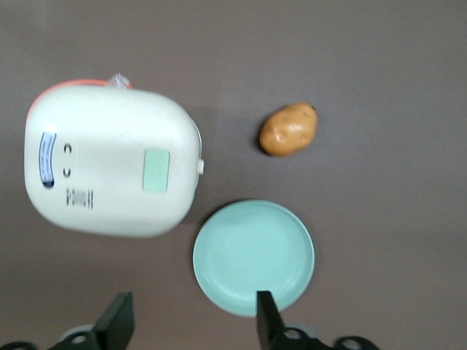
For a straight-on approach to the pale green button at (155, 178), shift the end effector 2.2in left and 1.8in up.
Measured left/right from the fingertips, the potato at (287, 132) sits 4.3in right.
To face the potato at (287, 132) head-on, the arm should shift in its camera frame up.
